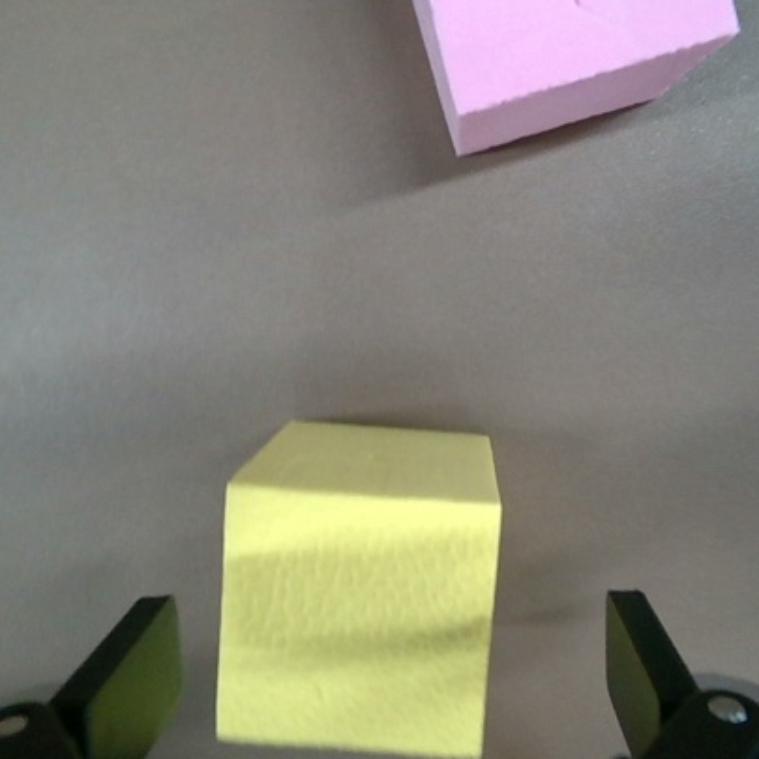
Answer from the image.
> To crop this photo so the yellow block @ <358, 527> is cut out but the pink block @ <568, 2> stays in, which side should be trimmed: right or left?
left
> From the camera's view, to catch the pink block @ <568, 2> before it topples sideways into the yellow block @ <358, 527>, put the support on its left or right side?
left
